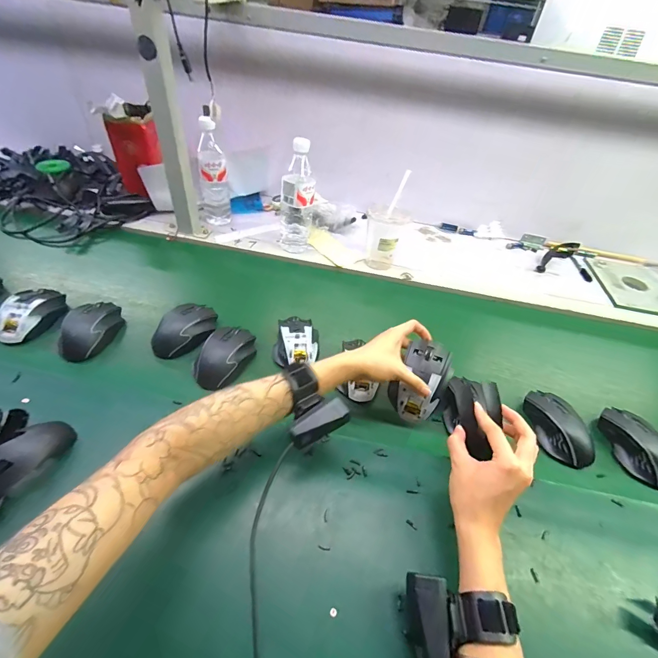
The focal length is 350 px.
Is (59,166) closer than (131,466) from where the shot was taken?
No

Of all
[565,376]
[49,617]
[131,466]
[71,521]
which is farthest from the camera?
[565,376]

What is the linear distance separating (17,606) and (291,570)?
9.37 inches

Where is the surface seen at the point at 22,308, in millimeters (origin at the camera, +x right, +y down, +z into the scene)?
(-486, -33, 561)

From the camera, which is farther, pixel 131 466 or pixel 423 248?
pixel 423 248

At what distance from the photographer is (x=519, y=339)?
33.96 inches

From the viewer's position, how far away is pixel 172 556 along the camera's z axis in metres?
0.387

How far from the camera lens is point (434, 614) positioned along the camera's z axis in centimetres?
31.6

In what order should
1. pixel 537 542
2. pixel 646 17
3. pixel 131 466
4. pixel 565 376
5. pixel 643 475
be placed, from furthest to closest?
pixel 646 17
pixel 565 376
pixel 643 475
pixel 537 542
pixel 131 466

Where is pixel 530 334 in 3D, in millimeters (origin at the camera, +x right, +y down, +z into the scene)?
(484, 14, 848)

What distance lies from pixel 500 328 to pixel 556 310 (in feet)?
0.446

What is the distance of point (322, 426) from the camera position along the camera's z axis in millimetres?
393

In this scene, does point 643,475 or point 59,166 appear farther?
point 59,166

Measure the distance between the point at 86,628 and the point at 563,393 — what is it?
2.274 ft

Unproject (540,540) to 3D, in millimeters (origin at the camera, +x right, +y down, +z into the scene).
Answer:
(249, 249, 416)

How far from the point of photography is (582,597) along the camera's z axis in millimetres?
385

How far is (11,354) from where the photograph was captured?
532 millimetres

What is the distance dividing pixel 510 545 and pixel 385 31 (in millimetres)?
1138

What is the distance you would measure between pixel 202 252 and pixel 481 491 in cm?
70.7

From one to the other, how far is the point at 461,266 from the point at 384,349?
0.483 meters

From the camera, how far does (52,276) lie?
699 millimetres

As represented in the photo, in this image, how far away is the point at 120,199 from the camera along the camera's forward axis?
0.819m

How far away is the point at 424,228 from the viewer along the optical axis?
3.125 feet
